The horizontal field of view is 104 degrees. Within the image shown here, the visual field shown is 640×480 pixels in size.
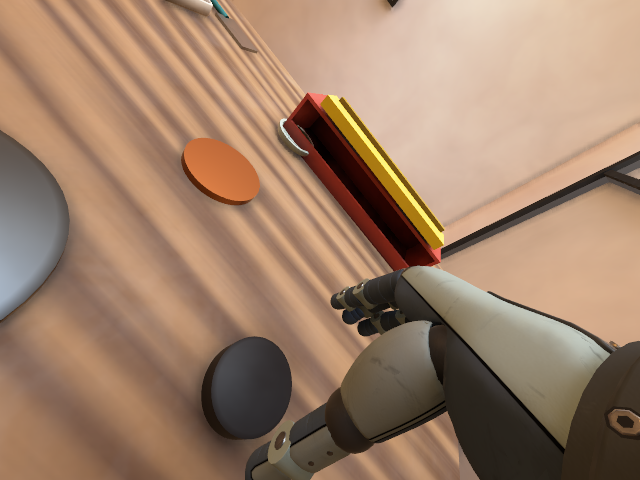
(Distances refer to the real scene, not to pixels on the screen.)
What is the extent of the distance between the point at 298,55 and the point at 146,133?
175.5cm

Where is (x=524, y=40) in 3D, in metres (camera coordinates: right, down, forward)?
(0.988, -0.964, 1.203)

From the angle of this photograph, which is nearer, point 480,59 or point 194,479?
point 194,479

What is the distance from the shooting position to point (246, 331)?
22.1 cm

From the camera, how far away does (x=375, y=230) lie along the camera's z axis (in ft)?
1.497

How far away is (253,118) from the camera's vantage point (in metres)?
0.406

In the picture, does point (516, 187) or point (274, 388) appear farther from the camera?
point (516, 187)

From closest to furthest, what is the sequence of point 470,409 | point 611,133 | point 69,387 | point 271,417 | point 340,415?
point 470,409
point 340,415
point 69,387
point 271,417
point 611,133

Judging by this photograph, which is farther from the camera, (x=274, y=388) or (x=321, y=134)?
(x=321, y=134)

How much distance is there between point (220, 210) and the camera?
267 millimetres

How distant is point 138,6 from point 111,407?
1.591 ft

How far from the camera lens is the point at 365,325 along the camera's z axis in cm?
17.7

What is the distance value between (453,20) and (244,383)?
1.796m

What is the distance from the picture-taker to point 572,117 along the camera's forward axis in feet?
4.101

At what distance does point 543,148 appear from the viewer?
134.3 centimetres

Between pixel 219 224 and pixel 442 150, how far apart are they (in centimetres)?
162.6

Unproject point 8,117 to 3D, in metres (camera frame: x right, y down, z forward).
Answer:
(-0.224, -0.088, 0.179)

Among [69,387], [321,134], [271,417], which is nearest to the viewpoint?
[69,387]

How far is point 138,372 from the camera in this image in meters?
0.159

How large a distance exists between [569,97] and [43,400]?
75.64 inches

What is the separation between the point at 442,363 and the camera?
67 millimetres

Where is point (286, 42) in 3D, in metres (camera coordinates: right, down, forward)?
(-0.218, -1.284, 1.619)

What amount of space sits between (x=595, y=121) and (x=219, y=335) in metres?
1.882
